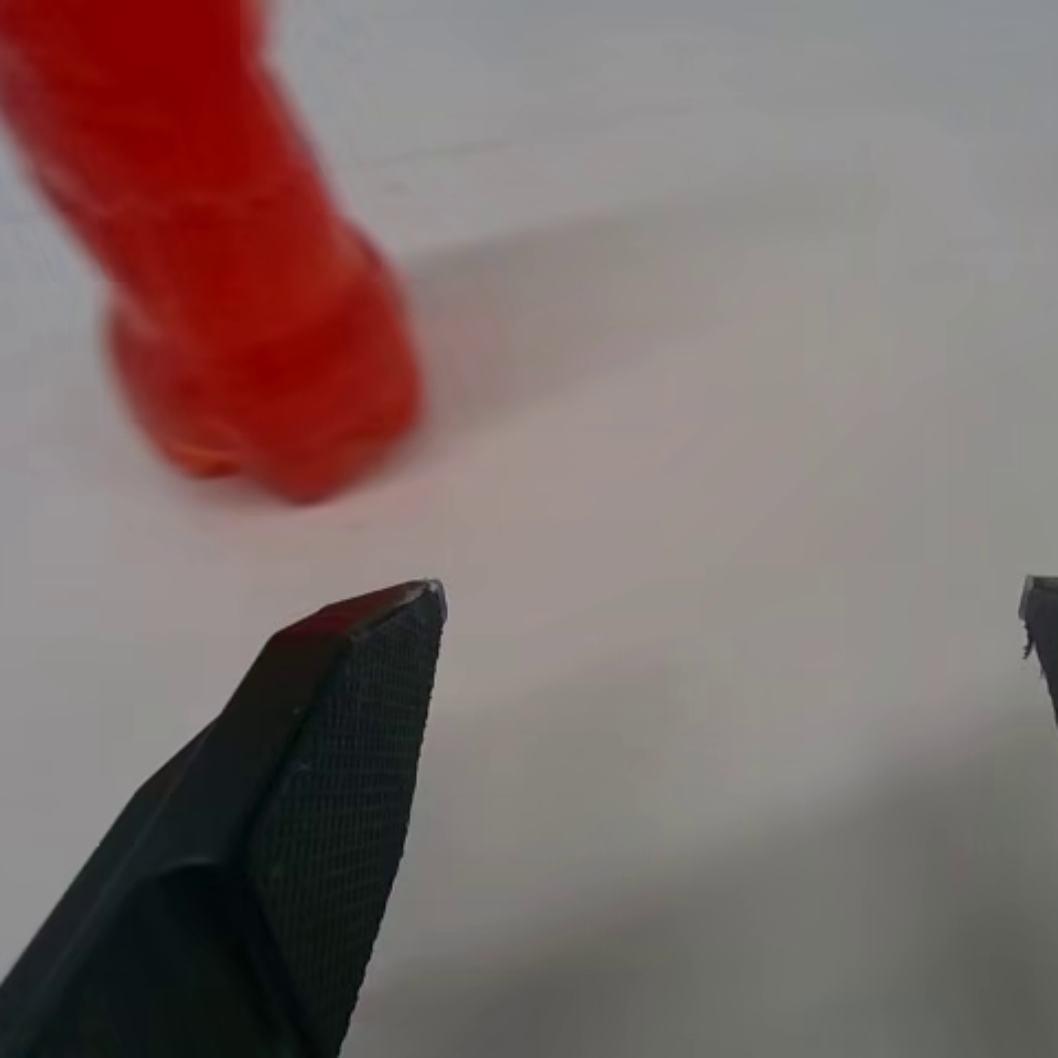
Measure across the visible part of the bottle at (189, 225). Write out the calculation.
Physical span: about 3.9 cm
Edges: (102, 266), (316, 168)
Apparent span = sqrt((316 - 102)^2 + (266 - 168)^2) = 235 px
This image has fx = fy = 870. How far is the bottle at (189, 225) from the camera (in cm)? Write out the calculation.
Depth = focal length * physical span / apparent span = 870 * 3.9 / 235 = 14.4 cm
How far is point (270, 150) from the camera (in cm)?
14.0
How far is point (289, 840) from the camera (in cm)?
6.4
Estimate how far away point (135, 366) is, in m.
0.166
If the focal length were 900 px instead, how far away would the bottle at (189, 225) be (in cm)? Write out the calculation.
Depth = focal length * physical span / apparent span = 900 * 3.9 / 235 = 14.9 cm
